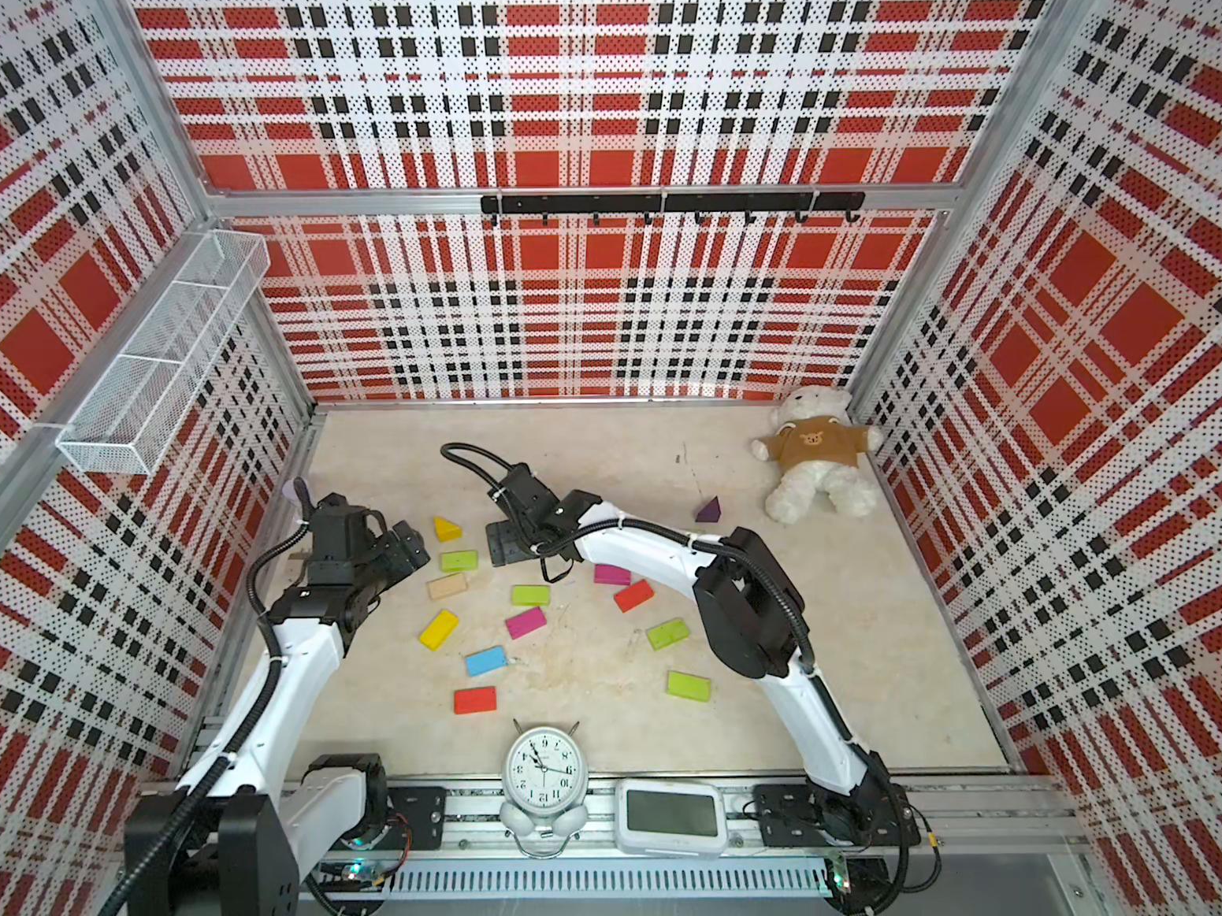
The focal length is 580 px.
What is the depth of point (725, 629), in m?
0.554
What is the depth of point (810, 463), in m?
1.048
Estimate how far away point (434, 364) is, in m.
1.225
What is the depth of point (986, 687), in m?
0.900
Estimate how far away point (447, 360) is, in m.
1.215
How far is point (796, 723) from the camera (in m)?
0.614
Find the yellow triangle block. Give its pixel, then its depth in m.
(445, 531), 1.024 m
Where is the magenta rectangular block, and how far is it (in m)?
(520, 625), 0.919 m
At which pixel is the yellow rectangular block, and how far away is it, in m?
(444, 624), 0.916 m
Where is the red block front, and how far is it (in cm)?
(473, 700), 84.8 cm
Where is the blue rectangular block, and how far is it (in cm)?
(492, 658), 88.4 cm
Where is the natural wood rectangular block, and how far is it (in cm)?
(451, 584), 96.6 cm
